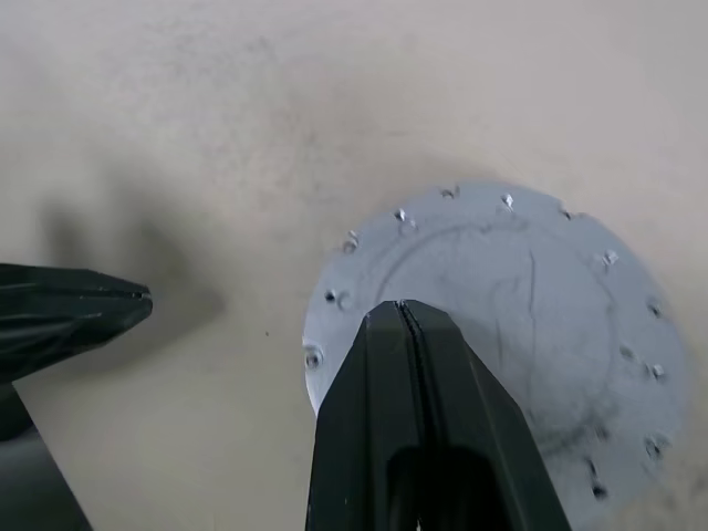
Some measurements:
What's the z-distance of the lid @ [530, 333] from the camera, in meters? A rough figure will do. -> 0.10 meters.
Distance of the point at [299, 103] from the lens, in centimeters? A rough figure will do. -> 19 centimeters.
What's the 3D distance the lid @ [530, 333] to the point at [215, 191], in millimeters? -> 130 millimeters.
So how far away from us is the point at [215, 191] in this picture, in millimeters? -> 176 millimeters.
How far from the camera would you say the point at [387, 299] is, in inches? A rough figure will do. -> 4 inches.
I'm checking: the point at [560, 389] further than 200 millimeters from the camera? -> No.
